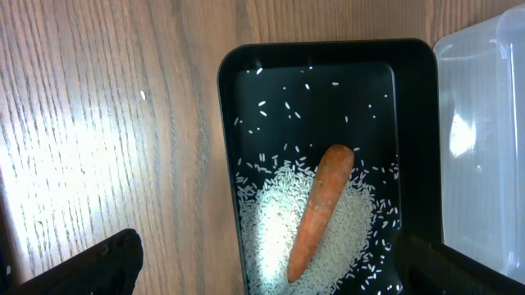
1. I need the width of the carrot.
2.1 cm
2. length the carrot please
12.6 cm
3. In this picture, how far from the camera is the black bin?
22.3 cm
